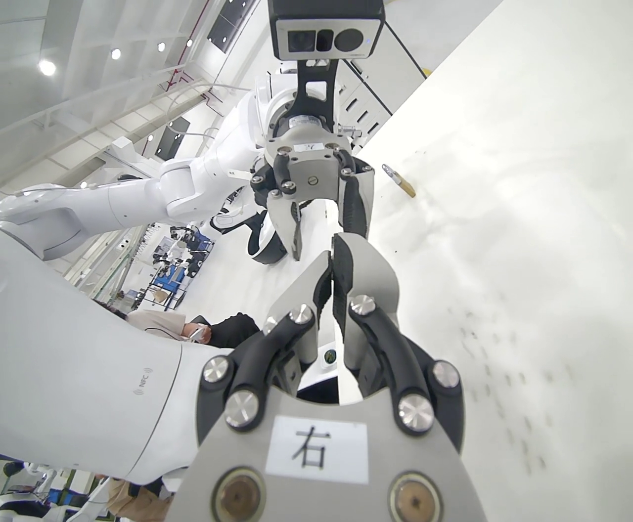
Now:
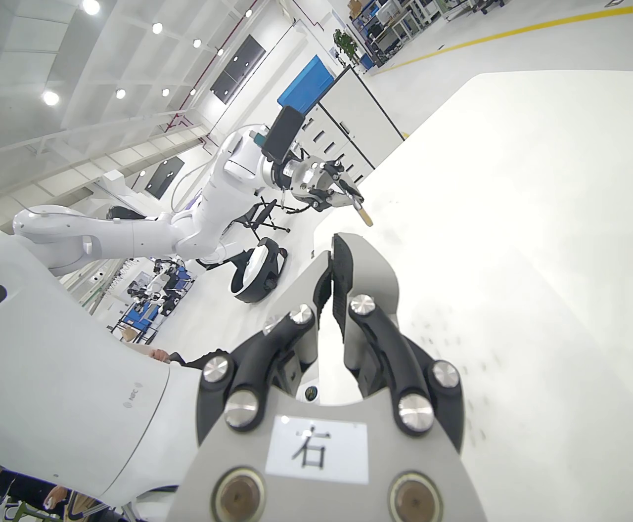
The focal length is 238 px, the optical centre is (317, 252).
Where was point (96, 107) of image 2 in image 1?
[93, 72]
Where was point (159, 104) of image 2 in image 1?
[157, 61]
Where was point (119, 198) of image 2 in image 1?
[131, 166]
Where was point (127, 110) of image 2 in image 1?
[125, 72]
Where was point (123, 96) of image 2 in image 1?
[119, 56]
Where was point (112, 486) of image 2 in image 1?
[135, 467]
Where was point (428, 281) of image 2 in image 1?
[468, 256]
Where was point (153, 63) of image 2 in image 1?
[144, 14]
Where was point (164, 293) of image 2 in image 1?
[188, 256]
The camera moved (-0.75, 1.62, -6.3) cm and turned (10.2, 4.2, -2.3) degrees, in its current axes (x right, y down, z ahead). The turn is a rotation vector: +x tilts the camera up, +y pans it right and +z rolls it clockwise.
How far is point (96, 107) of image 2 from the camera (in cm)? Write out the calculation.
In image 1: (93, 72)
Lens distortion: too large to triangulate
Depth: about 361.3 cm
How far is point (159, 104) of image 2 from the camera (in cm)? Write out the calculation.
In image 1: (157, 61)
Lens distortion: too large to triangulate
Depth: about 500.4 cm
